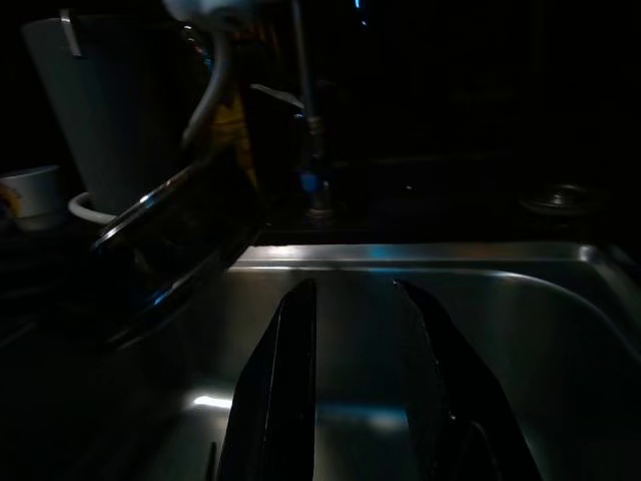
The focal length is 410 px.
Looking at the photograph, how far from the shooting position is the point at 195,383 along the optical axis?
48.4cm

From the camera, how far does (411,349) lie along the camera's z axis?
87 mm

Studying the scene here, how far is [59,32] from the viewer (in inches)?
15.01

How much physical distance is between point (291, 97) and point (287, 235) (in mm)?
148

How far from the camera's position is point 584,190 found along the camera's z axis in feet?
1.263

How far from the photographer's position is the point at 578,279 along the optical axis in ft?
1.012

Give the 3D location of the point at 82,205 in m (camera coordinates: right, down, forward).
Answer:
(-0.296, -0.036, 0.492)

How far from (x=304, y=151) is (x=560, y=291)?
0.275 metres

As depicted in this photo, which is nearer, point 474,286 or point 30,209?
point 474,286

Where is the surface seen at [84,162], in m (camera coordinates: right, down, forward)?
(-0.270, -0.082, 0.453)

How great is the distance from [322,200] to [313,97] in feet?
0.353

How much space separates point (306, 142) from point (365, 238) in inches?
5.02

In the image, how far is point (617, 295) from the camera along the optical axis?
28.5 centimetres

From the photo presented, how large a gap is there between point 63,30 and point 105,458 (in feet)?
1.420

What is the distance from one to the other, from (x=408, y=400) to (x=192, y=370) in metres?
0.450

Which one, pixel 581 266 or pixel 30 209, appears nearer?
pixel 581 266

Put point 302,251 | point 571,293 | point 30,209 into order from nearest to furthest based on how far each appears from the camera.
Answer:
1. point 571,293
2. point 302,251
3. point 30,209

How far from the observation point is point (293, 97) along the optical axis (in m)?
0.432

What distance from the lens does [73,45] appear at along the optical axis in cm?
37.2

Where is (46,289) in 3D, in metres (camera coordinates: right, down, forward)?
(-0.107, 0.021, 0.155)

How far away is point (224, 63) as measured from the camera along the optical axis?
1.232 feet

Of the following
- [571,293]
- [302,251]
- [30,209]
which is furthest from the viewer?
[30,209]
